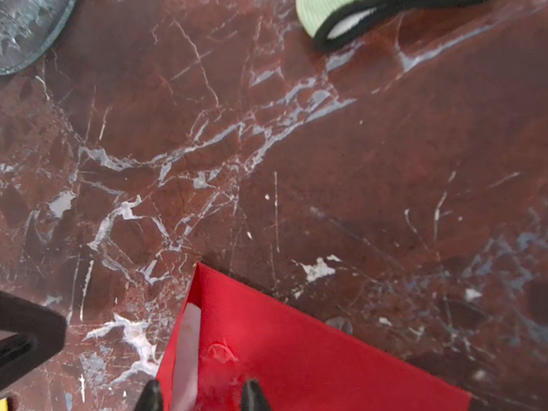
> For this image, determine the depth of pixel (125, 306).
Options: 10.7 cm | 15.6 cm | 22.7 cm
15.6 cm
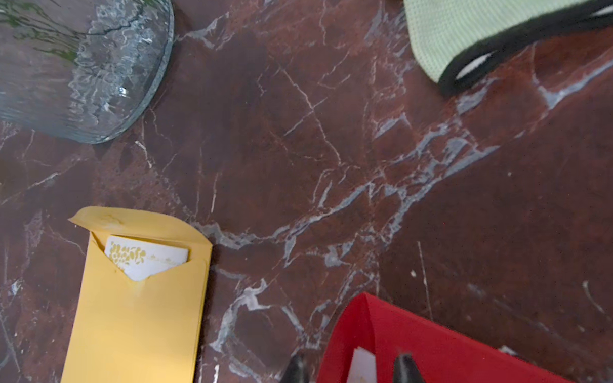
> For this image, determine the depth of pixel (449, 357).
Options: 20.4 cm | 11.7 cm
11.7 cm
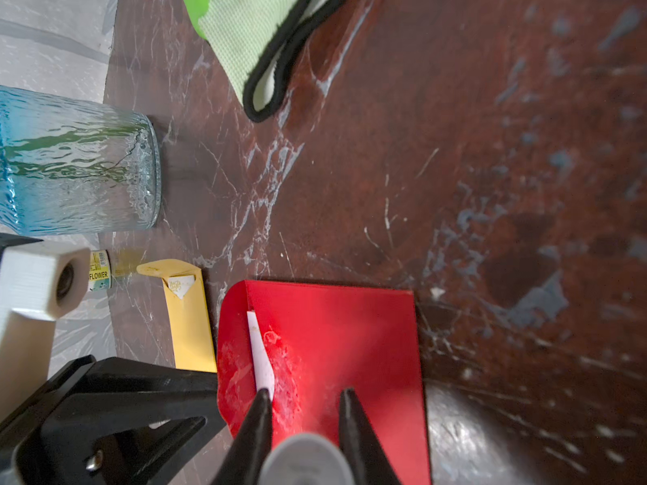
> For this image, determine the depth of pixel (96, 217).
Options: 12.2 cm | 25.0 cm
25.0 cm
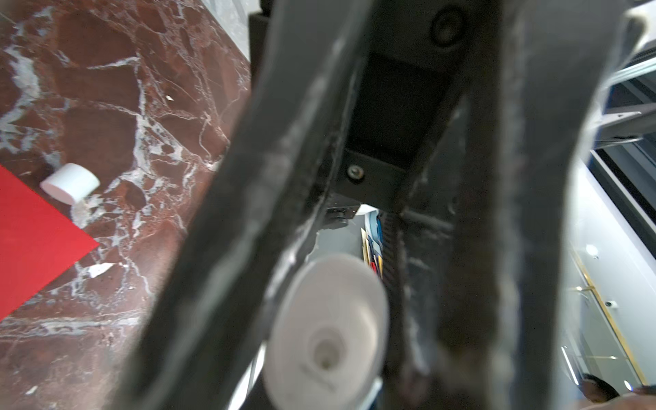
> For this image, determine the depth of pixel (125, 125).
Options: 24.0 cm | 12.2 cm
24.0 cm
